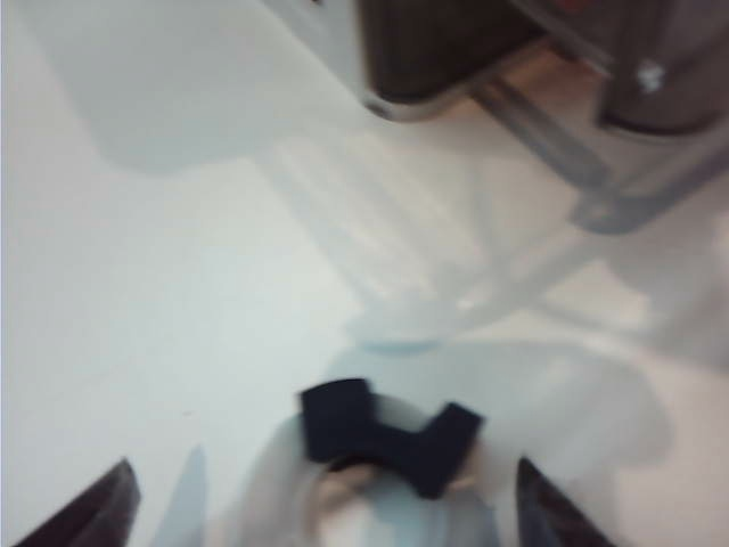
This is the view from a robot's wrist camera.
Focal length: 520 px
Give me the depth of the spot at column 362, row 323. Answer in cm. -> It's about 14.1 cm away.
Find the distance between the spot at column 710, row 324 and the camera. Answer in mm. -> It's roughly 134 mm from the lens.
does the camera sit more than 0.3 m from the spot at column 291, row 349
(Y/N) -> N.
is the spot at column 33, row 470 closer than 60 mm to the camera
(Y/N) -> N.
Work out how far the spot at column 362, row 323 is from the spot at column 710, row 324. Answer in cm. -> It's about 9.0 cm.
